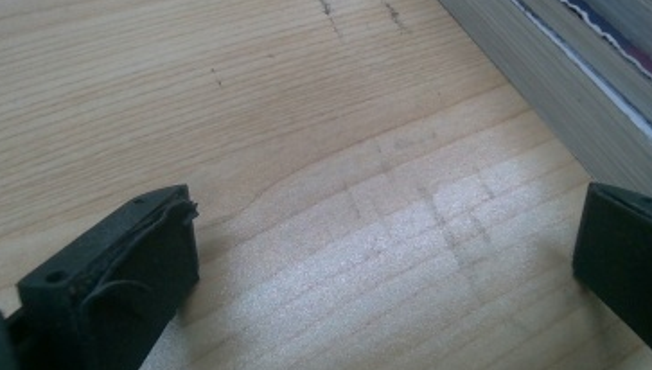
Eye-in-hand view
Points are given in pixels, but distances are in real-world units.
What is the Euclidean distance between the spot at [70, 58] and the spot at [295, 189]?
~0.092 m.
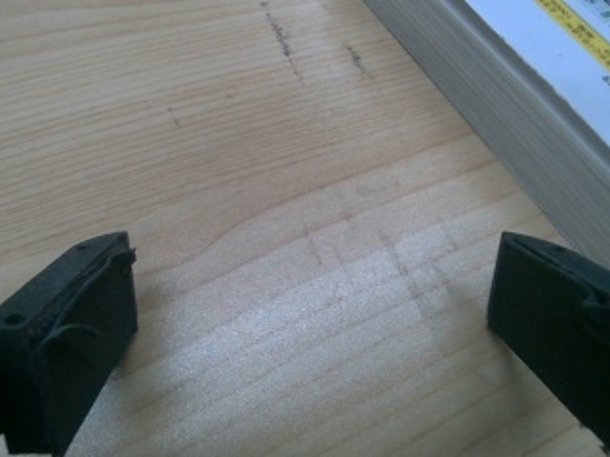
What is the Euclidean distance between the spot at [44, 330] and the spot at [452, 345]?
~0.087 m.
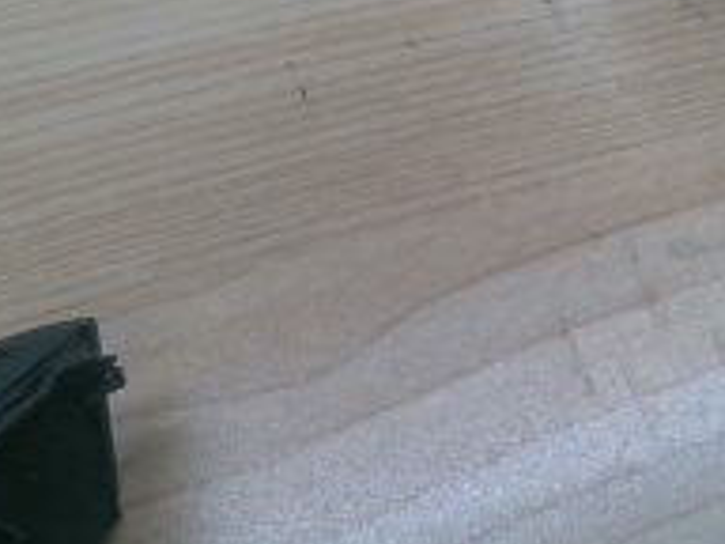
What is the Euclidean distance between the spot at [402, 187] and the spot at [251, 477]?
~0.046 m.
